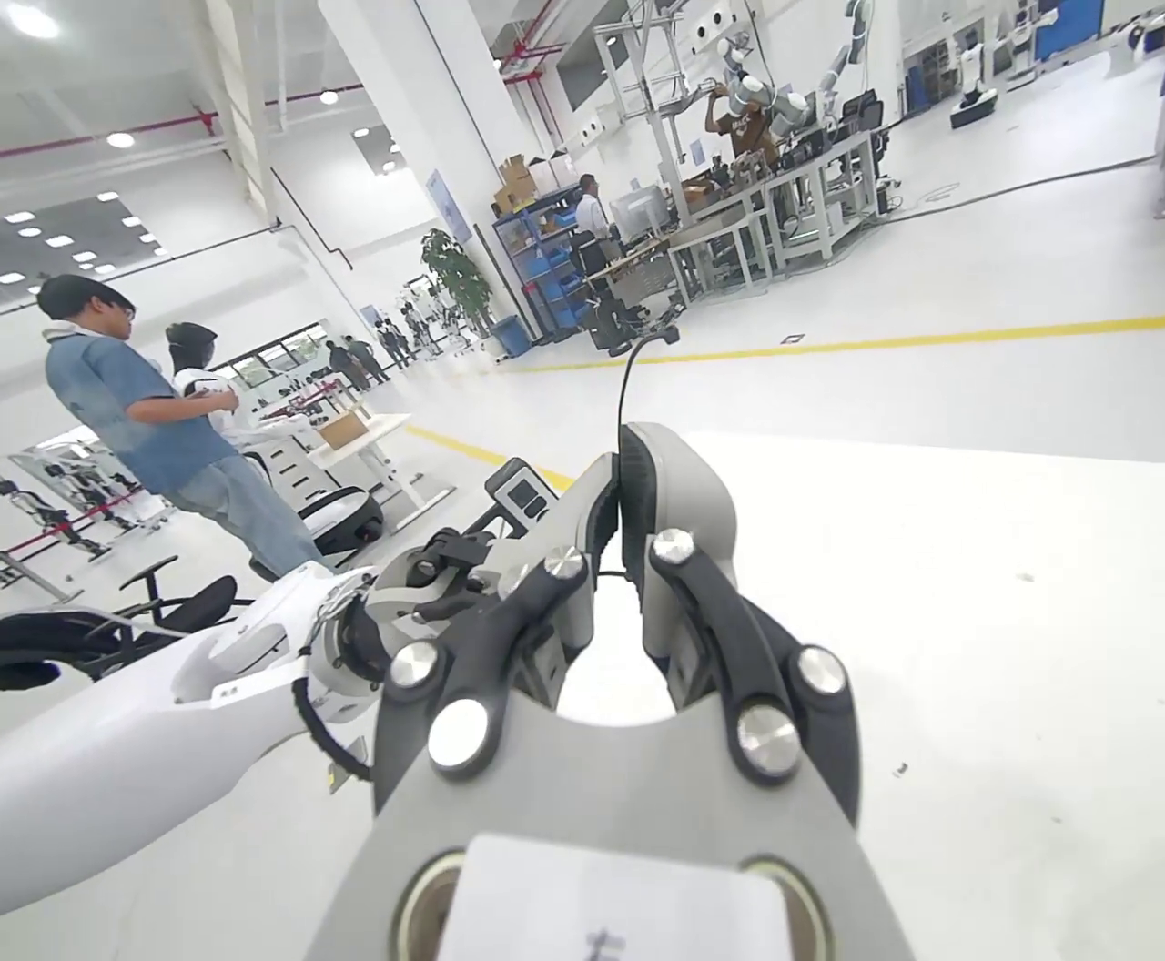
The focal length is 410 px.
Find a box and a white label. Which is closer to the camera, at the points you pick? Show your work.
Box: at (346, 429), depth ≈ 265.1 cm
White label: at (528, 899), depth ≈ 4.3 cm
Depths: 4.3 < 265.1
Answer: white label
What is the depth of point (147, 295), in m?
5.355
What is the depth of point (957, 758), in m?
0.283
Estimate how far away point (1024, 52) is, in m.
4.677
